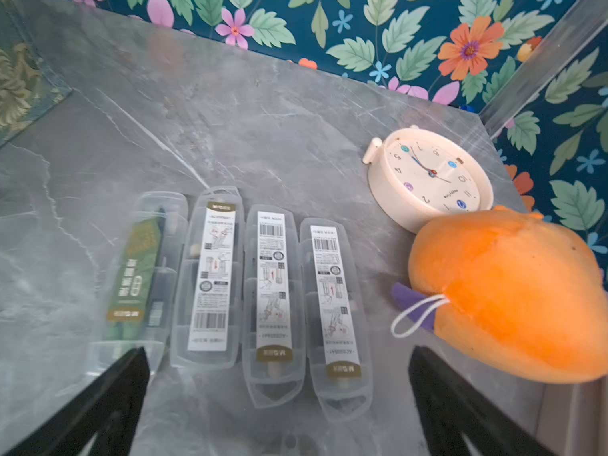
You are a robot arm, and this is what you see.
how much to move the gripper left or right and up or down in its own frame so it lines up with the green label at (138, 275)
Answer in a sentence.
You'd move 9.5 centimeters to the left and 3.5 centimeters down.
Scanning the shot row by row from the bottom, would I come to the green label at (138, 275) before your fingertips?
No.
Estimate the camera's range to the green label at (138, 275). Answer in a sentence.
I'd estimate 18.9 centimeters.
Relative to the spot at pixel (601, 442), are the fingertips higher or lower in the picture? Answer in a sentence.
The fingertips are higher in the picture.
